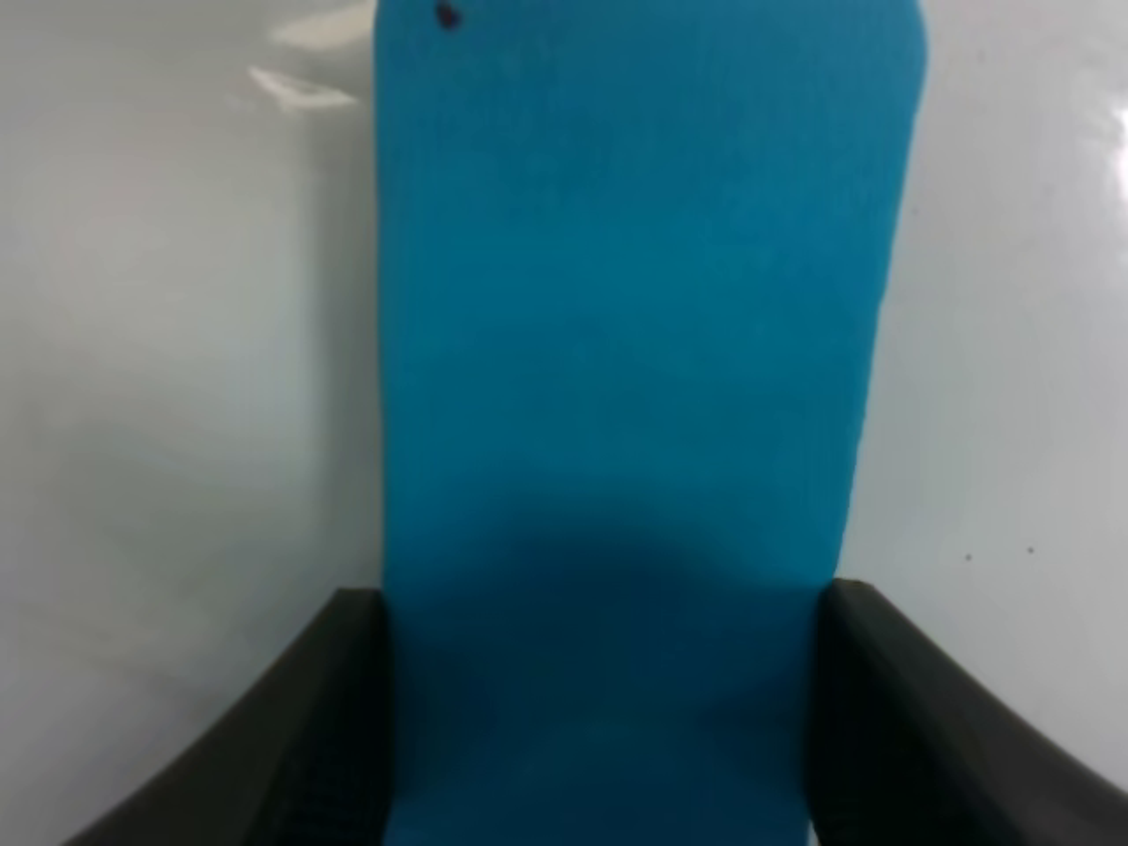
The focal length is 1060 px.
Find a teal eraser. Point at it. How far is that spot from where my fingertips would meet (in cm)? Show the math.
Where the fingertips would meet: at (601, 702), depth ≈ 12.0 cm
Teal eraser: at (642, 355), depth ≈ 10.3 cm
Ahead = object depth - fingertip depth = 10.3 - 12.0 = -1.7 cm
Right of the fingertips ≈ 0.3 cm
Down from the fingertips ≈ -3.8 cm
Straight-line distance = √(ahead² + right² + down²) = √((-1.7)² + 0.3² + (-3.8)²) = 4.2 cm
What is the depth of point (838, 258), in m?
0.101
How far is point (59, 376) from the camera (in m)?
0.120
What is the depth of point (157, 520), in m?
0.124
